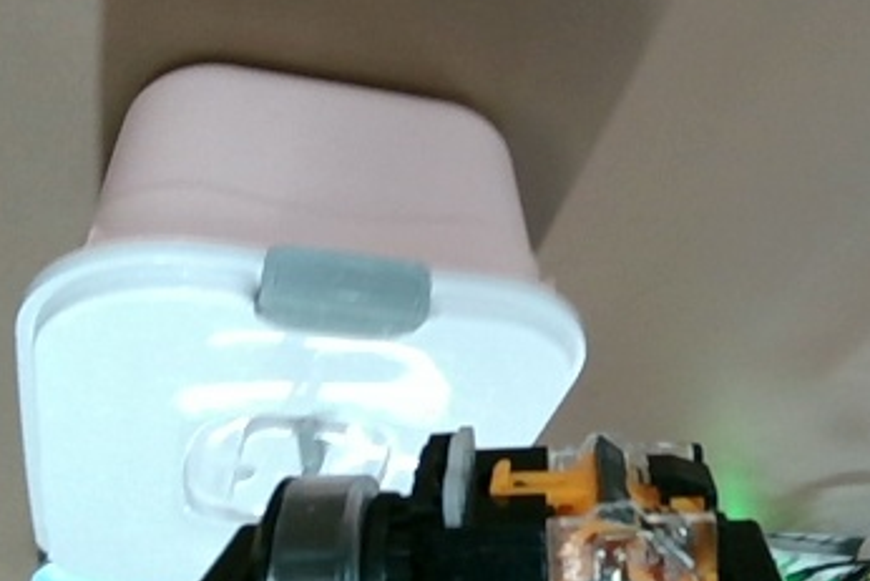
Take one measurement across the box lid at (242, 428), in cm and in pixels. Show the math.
Actual size ≈ 23.3 cm
Opposite edges: (23, 428), (539, 428)
Size in pixels = 539 - 23 = 516 px
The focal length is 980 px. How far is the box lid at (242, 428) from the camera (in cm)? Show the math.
Depth = focal length * actual size / size in pixels = 980 * 23.3 / 516 = 44.3 cm
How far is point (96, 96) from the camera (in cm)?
48.3
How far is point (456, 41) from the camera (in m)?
0.48
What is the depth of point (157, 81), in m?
0.46
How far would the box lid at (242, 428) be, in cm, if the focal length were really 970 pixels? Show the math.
Depth = focal length * actual size / size in pixels = 970 * 23.3 / 516 = 43.8 cm
